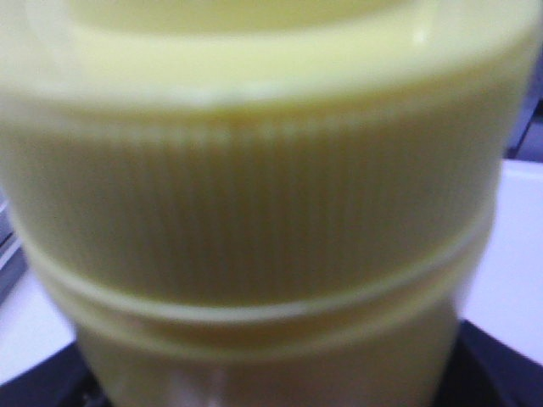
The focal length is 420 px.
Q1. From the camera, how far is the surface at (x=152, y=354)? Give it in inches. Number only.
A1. 3.0

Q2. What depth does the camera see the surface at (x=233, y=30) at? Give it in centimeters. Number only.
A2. 15.6

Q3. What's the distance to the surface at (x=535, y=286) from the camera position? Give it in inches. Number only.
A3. 10.3

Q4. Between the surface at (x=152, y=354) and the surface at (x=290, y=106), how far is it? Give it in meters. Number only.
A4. 0.106

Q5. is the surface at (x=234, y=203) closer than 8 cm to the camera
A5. no

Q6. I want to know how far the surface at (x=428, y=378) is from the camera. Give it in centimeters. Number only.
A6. 7.1

